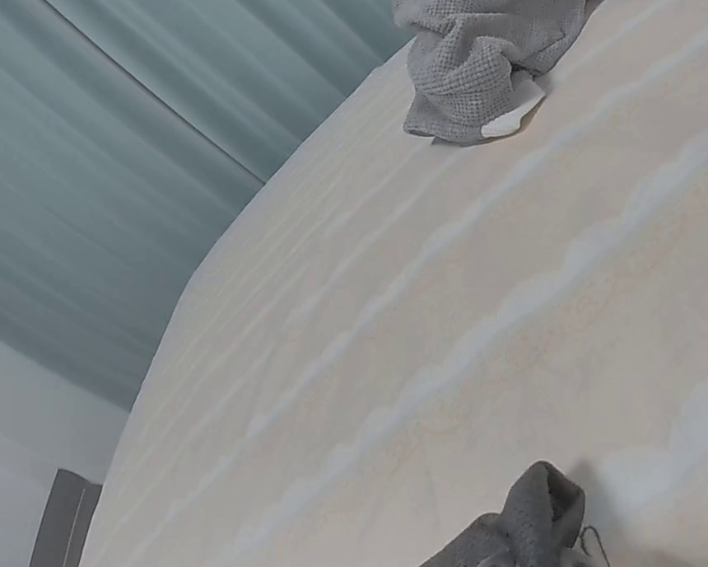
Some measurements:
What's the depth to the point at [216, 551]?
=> 0.237 meters
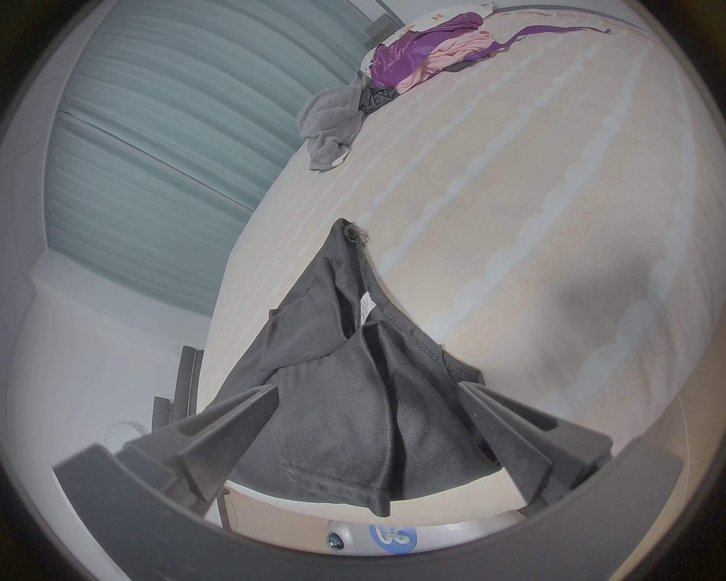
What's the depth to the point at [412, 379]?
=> 0.107 meters
